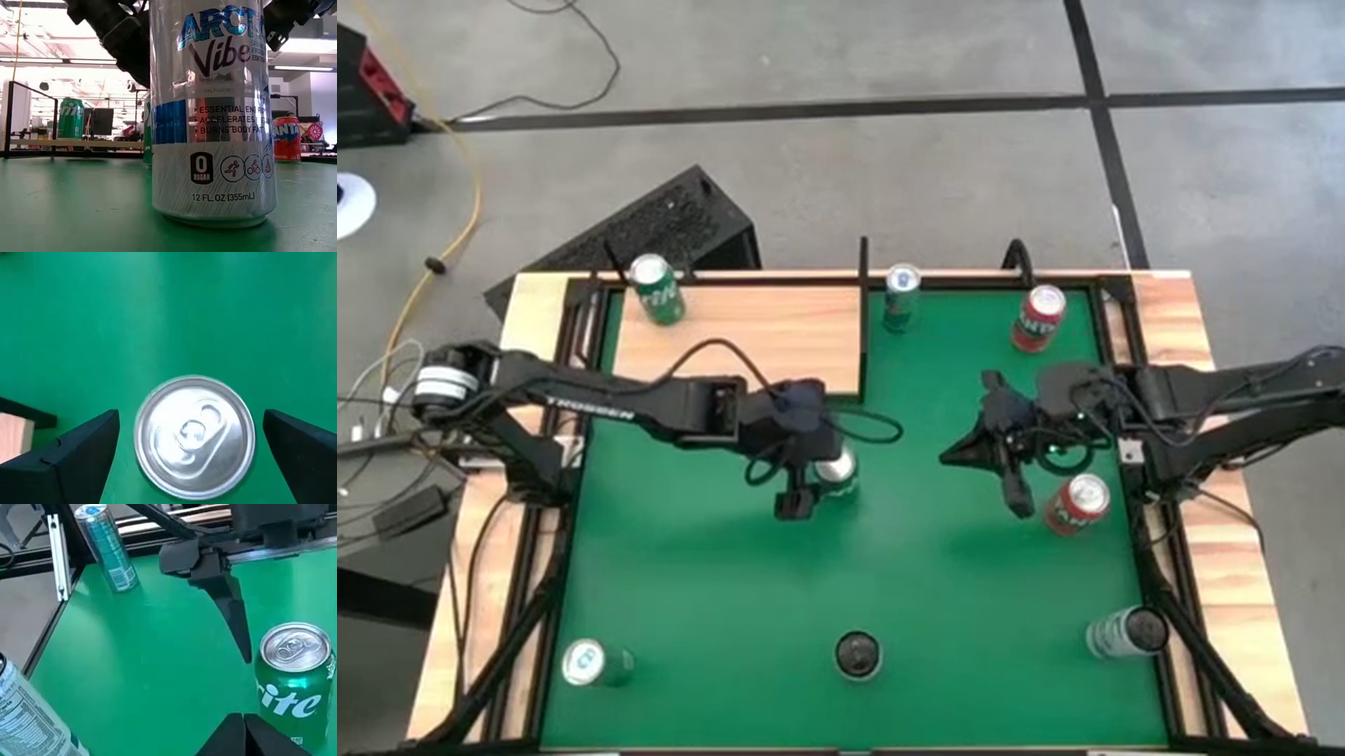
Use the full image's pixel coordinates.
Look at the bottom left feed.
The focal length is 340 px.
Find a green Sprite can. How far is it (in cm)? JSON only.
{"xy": [296, 684], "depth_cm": 25.3}
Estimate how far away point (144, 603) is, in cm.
55.6
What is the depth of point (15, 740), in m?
0.287
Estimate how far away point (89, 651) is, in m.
0.502
